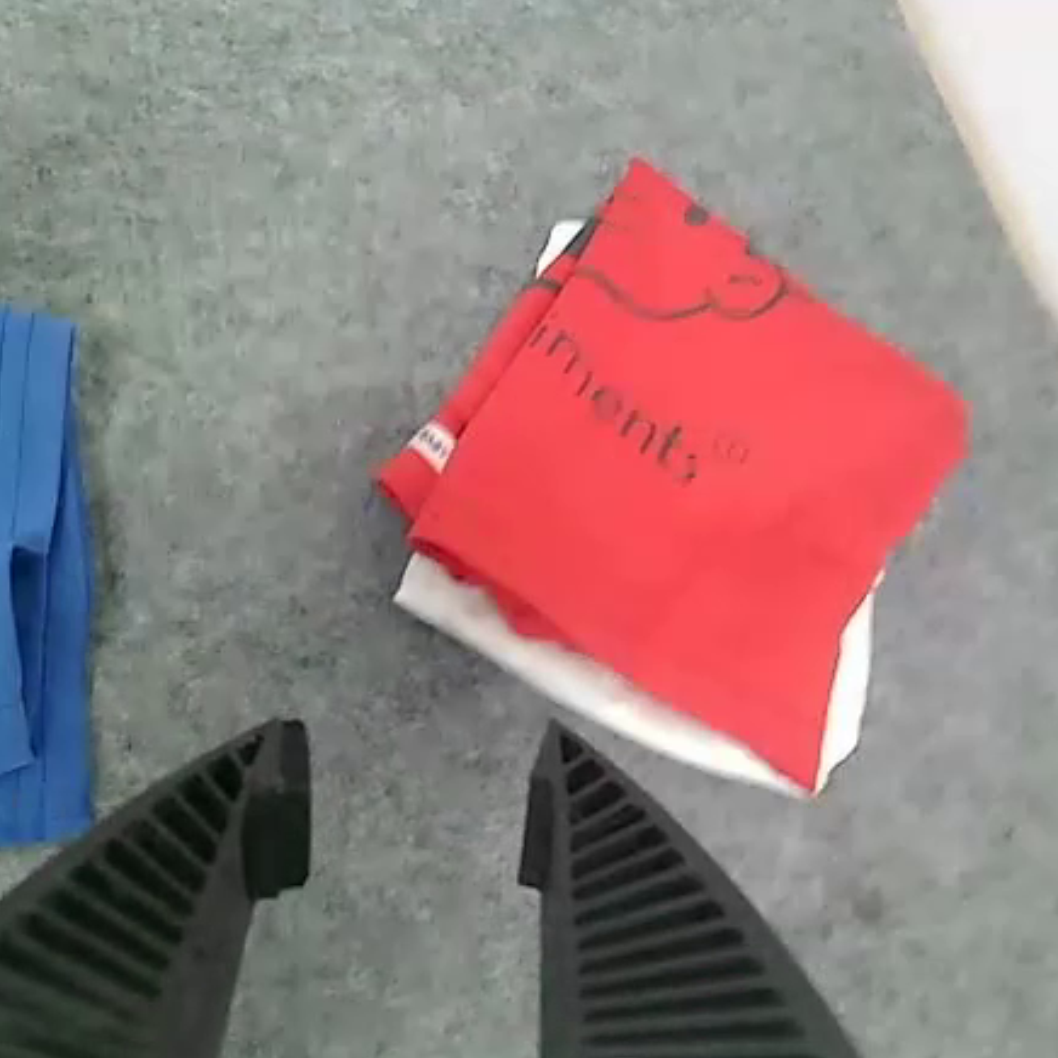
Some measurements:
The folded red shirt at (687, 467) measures 145 mm across.
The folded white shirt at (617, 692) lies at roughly 343 mm from the camera.
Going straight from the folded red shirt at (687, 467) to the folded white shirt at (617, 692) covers 77 mm.
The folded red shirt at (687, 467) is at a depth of 356 mm.
